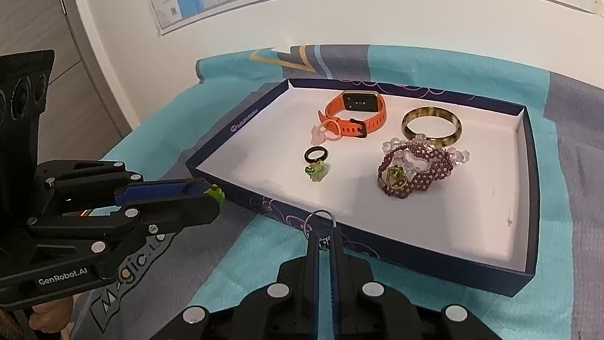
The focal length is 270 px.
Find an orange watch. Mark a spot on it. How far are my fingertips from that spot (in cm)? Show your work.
Where the fingertips would meet: pixel (324, 246), depth: about 12.9 cm
Orange watch: pixel (365, 101), depth: about 29.0 cm
Forward = object depth - fingertip depth = 29.0 - 12.9 = 16.1 cm
Right of the fingertips: about 4.7 cm
Down from the fingertips: about -11.5 cm
Total distance = sqrt(forward^2 + right^2 + down^2) = sqrt(16.1^2 + 4.7^2 + (-11.5)^2) = 20.3 cm
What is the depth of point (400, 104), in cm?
28.3
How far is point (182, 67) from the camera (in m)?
0.66
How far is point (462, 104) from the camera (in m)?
0.25
